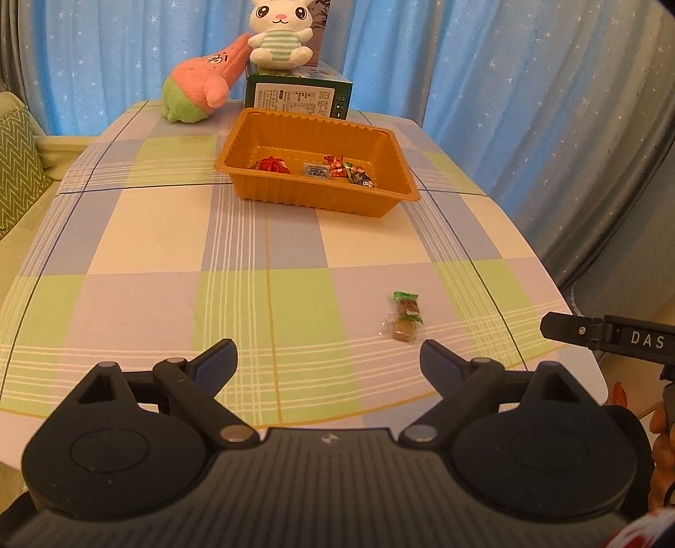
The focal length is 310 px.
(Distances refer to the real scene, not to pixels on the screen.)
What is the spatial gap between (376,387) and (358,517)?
0.253 meters

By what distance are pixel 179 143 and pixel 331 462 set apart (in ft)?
1.970

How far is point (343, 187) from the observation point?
1.259ft

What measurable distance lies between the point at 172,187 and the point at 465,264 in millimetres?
445

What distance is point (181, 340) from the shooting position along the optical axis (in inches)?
10.62

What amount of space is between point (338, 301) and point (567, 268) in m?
1.350

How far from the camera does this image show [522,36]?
59.9 centimetres

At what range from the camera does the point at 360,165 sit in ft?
1.803

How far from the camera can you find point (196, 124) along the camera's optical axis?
22.49 inches

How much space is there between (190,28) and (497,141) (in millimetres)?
1032

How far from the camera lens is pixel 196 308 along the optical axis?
11.69 inches

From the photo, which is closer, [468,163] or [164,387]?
[164,387]

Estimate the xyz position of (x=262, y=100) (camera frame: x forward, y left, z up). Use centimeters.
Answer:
(52.3, 12.6, 31.0)

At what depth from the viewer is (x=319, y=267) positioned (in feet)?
1.212

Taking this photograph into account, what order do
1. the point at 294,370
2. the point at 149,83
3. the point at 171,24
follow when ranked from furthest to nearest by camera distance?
the point at 149,83 > the point at 171,24 > the point at 294,370

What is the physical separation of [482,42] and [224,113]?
769 mm

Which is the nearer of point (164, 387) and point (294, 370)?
point (164, 387)

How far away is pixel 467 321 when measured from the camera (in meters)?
0.353

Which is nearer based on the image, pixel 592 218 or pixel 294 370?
pixel 294 370

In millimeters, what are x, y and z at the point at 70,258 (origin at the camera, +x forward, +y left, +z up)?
(294, 321, 10)

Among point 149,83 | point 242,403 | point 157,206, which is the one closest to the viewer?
point 242,403

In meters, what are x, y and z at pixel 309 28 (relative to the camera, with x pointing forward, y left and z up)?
(0.491, 0.039, 0.470)

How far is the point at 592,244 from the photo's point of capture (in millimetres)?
1012
